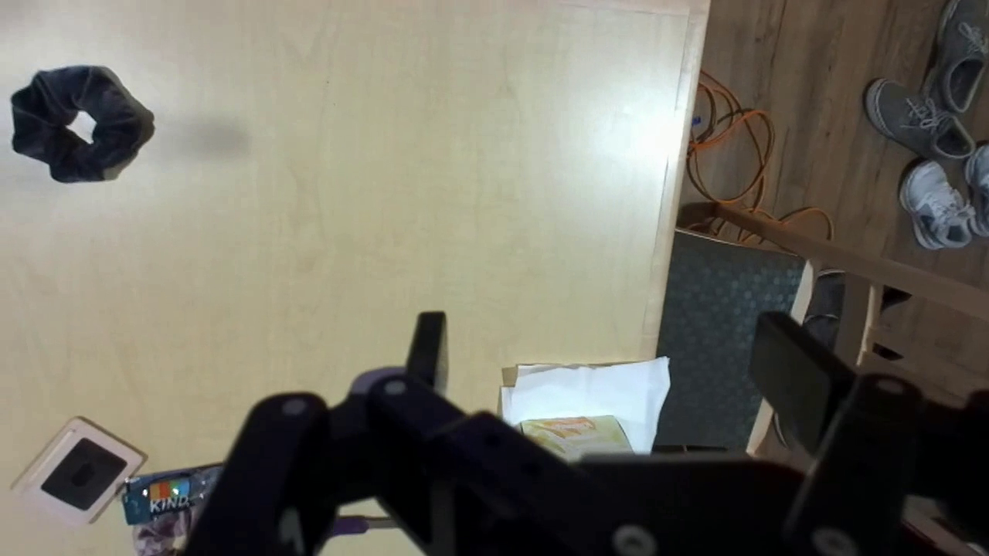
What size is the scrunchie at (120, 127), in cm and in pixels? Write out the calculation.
Actual span: about 10.1 cm
Opposite edges: (39, 161), (120, 80)
Apparent span = sqrt((120 - 39)^2 + (161 - 80)^2) = 115 px
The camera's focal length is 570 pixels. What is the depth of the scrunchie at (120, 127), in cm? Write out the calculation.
Depth = focal length * actual span / apparent span = 570 * 10.1 / 115 = 50.1 cm
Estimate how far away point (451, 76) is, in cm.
53.9
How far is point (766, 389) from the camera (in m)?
0.154
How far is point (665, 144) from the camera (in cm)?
58.5
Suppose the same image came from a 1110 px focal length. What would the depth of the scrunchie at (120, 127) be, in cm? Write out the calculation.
Depth = focal length * actual span / apparent span = 1110 * 10.1 / 115 = 97.5 cm
